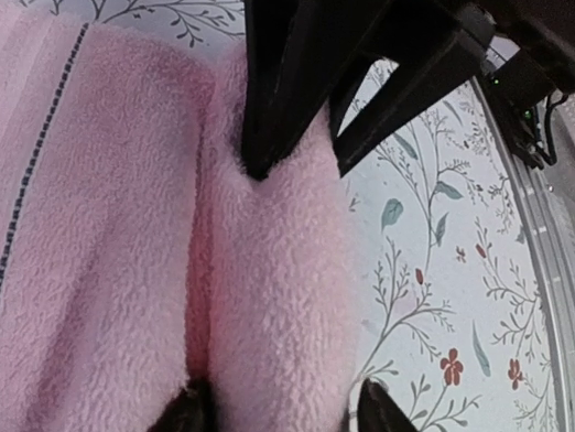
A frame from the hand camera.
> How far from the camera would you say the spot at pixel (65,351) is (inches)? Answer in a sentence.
The depth of the spot at pixel (65,351) is 3.0 inches.
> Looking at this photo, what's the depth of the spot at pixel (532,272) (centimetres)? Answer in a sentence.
The z-distance from the camera to the spot at pixel (532,272) is 24.2 centimetres.
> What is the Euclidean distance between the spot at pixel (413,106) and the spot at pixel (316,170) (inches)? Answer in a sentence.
The segment joining the spot at pixel (413,106) and the spot at pixel (316,170) has a length of 1.5 inches.
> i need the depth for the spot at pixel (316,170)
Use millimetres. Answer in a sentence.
The estimated depth of the spot at pixel (316,170) from the camera is 108 millimetres.
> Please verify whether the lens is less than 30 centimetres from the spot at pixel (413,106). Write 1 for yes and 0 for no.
1
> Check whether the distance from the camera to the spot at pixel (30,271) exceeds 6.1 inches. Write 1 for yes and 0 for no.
0
